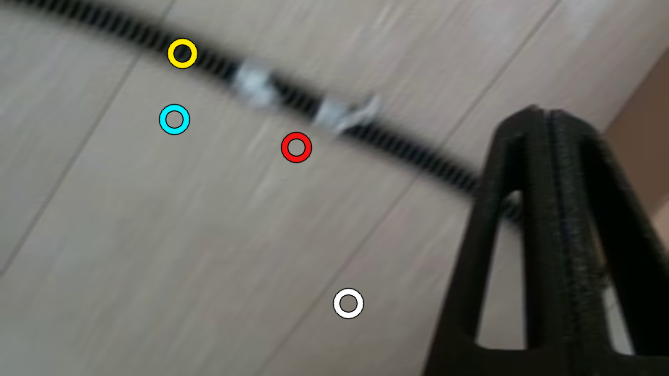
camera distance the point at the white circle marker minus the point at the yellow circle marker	81 millimeters
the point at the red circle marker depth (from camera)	537 millimeters
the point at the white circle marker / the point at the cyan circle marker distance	195 millimeters
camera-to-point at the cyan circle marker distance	537 millimeters
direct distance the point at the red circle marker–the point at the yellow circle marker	99 millimeters
